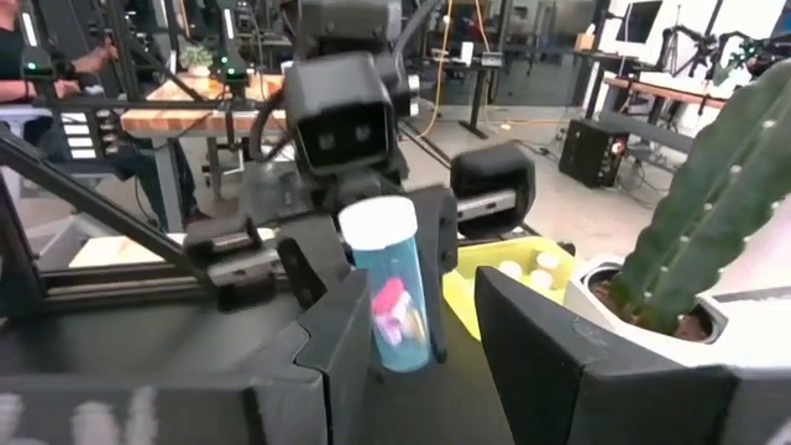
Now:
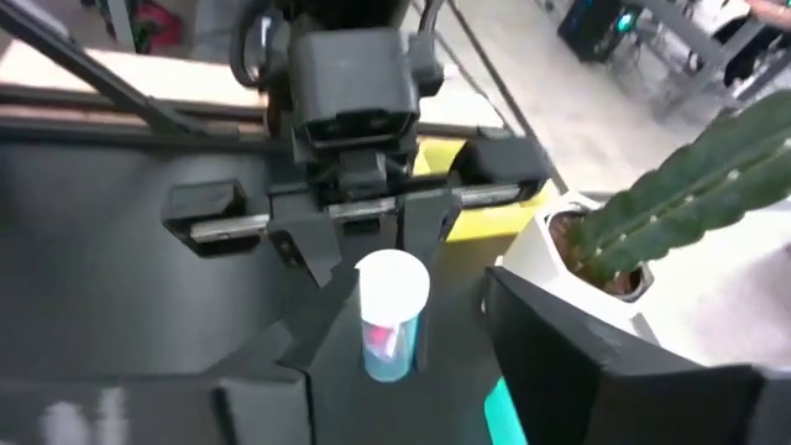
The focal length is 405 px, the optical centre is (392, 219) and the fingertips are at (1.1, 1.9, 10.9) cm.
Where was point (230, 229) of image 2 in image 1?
[245, 265]
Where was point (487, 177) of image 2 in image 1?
[480, 189]
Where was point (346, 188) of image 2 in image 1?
[344, 198]
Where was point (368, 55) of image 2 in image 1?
[346, 69]
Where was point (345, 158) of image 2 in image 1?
[341, 175]
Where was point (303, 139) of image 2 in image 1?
[304, 167]
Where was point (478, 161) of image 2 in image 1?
[464, 164]
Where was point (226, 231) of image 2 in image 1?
[242, 268]
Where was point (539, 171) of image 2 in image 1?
[522, 160]
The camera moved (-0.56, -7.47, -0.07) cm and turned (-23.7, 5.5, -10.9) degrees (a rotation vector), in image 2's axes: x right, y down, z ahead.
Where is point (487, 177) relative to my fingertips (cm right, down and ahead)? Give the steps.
In image 1: (480, 189)
Lens distortion: small
Without the rotation = (480, 189) rotated by (23.7, -5.5, 10.9) degrees = (469, 24)
Shift in y = 24 - 177 = -153 px
Pixels from centre = 24 - 219 = -195 px
Depth = (focal length · move down - pixels from centre · move ahead) / shift = (405 · (-7.47) - (-195) · (-0.07)) / (-153) = (-3025.35 - 13.65) / (-153) = -3039 / (-153) = 19.9 cm
Right of the camera = (x - centre x) · depth / focal length = (487 - 392) · 19.9 / 405 = 4.7 cm
Down from the camera = (y - centre y) · depth / focal length = (177 - 219) · 19.9 / 405 = -2.1 cm
Offset = (right, down, depth) - fingertips = (4.7, -2.1, 19.9) - (1.1, 1.9, 10.9) = (3.6, -4.0, 9.0) cm
Would the fingertips close on that exact spot? no
